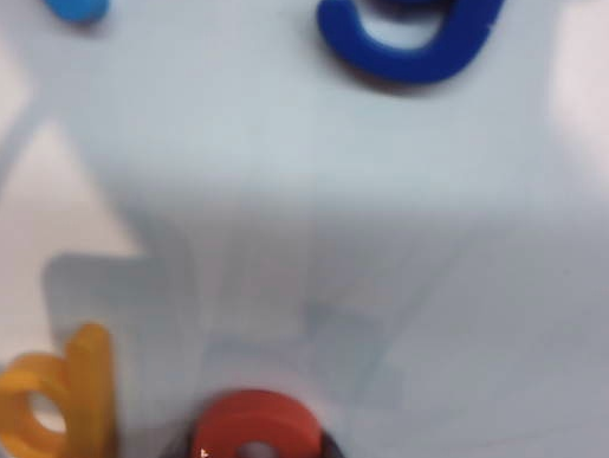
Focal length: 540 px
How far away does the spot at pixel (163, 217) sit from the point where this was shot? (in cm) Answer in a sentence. In this image, the depth of the spot at pixel (163, 217) is roughly 8.7 centimetres.
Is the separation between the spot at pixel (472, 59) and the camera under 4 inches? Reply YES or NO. YES
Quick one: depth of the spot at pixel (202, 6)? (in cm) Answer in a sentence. The spot at pixel (202, 6) has a depth from the camera of 7.5 centimetres.
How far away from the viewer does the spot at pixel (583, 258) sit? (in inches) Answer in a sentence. The spot at pixel (583, 258) sits 3.2 inches from the camera.
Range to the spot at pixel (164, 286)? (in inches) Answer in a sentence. Measured from the camera, the spot at pixel (164, 286) is 3.6 inches away.
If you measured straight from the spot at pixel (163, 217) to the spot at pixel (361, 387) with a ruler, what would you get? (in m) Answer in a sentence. The distance from the spot at pixel (163, 217) to the spot at pixel (361, 387) is 0.045 metres.
